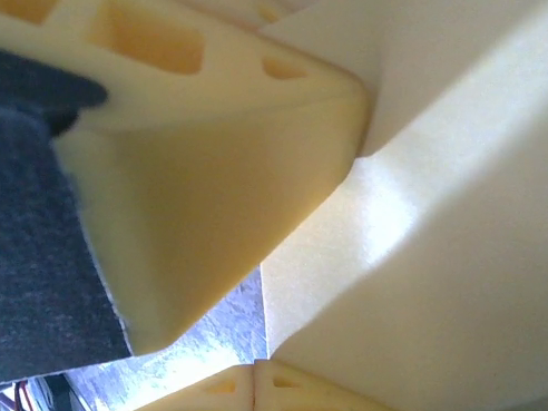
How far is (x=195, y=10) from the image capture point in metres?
0.049

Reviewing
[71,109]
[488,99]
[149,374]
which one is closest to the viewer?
[71,109]

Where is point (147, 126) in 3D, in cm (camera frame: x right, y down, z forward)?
(-0.9, -0.6, 3.2)

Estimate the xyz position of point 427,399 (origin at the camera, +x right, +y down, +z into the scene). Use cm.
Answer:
(2.3, 2.9, 6.5)

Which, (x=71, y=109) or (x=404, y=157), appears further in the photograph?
(x=404, y=157)

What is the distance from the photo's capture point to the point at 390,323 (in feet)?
0.218

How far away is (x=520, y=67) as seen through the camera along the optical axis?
0.046 meters

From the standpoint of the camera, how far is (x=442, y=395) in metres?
0.063

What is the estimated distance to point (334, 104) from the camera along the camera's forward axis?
0.051 metres

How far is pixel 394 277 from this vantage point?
64 mm

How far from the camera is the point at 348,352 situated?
0.074m

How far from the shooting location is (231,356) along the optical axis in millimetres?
103

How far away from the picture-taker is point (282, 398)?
2.90 inches

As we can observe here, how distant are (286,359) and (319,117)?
5.6 centimetres

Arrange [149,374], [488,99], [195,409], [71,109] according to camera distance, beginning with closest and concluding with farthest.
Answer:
[71,109] → [488,99] → [195,409] → [149,374]

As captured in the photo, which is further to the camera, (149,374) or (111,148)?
(149,374)

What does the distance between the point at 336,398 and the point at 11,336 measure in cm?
5.2

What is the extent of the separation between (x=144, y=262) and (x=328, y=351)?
0.159ft

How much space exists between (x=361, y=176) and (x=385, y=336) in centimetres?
2.5

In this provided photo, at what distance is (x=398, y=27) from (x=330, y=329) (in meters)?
0.049

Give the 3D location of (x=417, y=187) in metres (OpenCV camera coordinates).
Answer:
(0.019, -0.002, 0.058)
